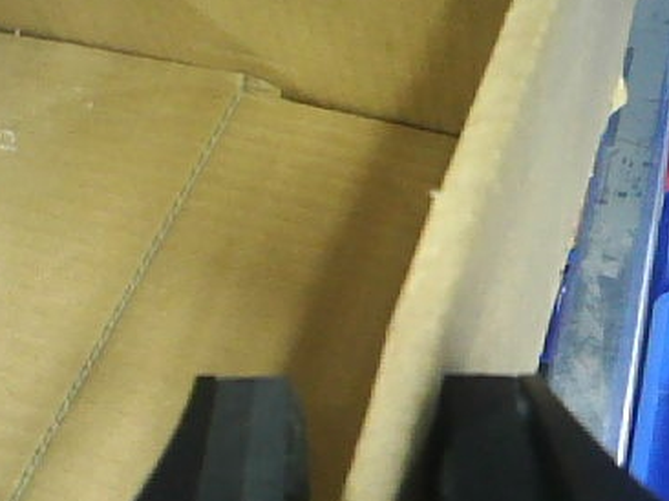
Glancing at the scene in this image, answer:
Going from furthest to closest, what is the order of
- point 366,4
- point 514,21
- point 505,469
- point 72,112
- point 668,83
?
1. point 668,83
2. point 72,112
3. point 366,4
4. point 514,21
5. point 505,469

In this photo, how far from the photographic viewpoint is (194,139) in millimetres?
366

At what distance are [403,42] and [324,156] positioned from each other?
58mm

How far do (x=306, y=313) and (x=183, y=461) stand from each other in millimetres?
224

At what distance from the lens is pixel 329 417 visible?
32.6 centimetres

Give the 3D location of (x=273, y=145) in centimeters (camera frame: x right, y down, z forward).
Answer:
(-2.4, -4.2, 35.9)

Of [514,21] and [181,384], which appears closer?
[514,21]

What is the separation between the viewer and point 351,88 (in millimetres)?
351

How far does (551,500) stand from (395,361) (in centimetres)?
2.2

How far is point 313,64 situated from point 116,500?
171 millimetres

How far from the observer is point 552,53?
0.14 meters

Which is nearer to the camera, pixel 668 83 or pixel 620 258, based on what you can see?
pixel 620 258

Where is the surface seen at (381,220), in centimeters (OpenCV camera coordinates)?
(1.8, -1.2, 34.3)

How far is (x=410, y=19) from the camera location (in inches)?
12.05

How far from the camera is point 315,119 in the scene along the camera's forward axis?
1.189 ft

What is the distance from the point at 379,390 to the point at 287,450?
0.46 inches

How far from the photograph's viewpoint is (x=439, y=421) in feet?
0.35

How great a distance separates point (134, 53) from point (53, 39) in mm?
41

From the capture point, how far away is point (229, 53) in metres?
0.36

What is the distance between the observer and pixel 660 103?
514 mm

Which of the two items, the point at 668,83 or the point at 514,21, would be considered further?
the point at 668,83

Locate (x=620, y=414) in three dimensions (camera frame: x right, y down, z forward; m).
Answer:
(0.116, 0.066, 0.372)

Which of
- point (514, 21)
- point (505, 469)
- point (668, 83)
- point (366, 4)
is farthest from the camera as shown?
point (668, 83)
